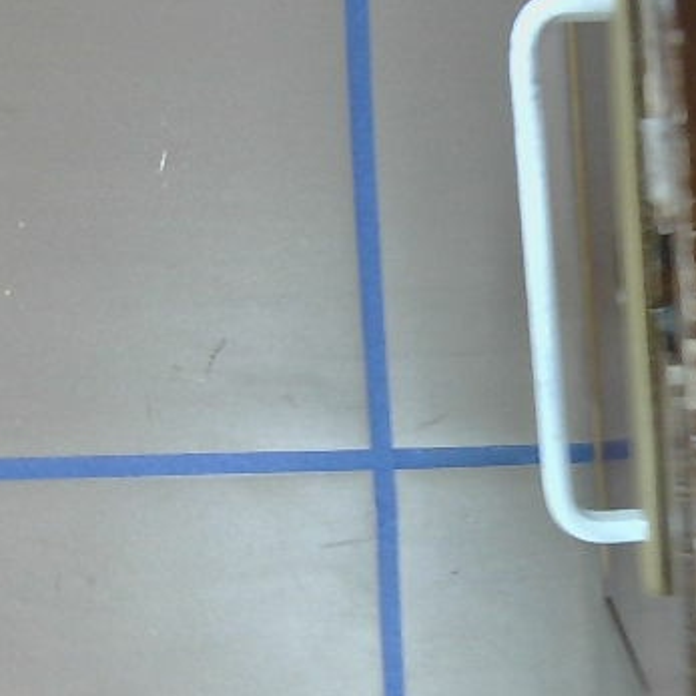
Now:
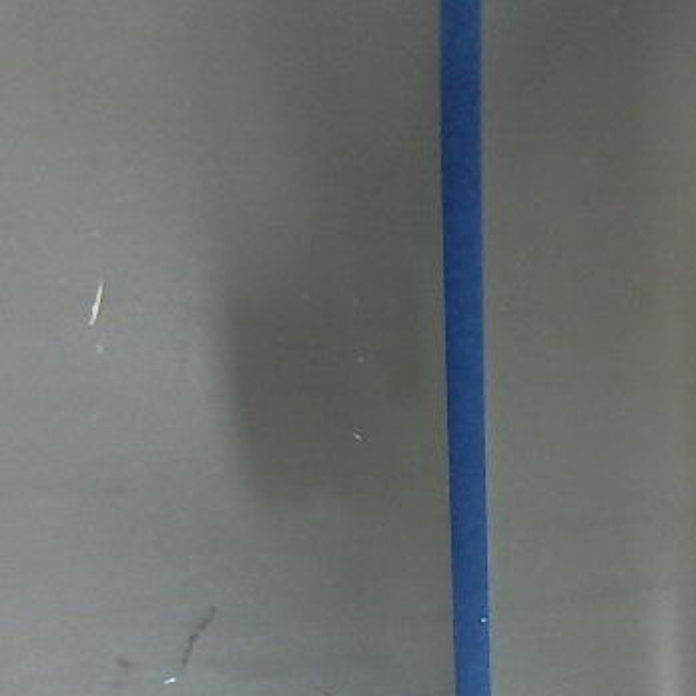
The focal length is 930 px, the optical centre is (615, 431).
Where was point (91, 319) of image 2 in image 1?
[160, 169]
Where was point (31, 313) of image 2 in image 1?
[130, 160]
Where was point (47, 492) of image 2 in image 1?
[142, 270]
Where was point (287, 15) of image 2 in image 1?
out of view
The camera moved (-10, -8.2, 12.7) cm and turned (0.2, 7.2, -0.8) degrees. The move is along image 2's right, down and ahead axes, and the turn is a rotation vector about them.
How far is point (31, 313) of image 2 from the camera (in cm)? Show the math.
Same point in image 1: (130, 160)
Lens distortion: small
Without the rotation = (130, 160) rotated by (-0.2, -7.2, 0.8) degrees = (-25, 134)
Parallax in y = 134 − 313 = -179 px
Pixels from centre = 134 − 431 = -297 px
Depth = (focal length × move down − pixels from centre × move ahead) / parallax = (930 × (-8.2) − (-297) × 12.7) / (-179) = (-7626 − (-3771.9)) / (-179) = -3854.1 / (-179) = 21.5 cm
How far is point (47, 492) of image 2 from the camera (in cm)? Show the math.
Same point in image 1: (142, 270)
Lens distortion: small
Without the rotation = (142, 270) rotated by (-0.2, -7.2, 0.8) degrees = (-13, 253)
Parallax in y = 253 − 492 = -239 px
Pixels from centre = 253 − 431 = -178 px
Depth = (focal length × move down − pixels from centre × move ahead) / parallax = (930 × (-8.2) − (-178) × 12.7) / (-239) = (-7626 − (-2260.6)) / (-239) = -5365.4 / (-239) = 22.4 cm
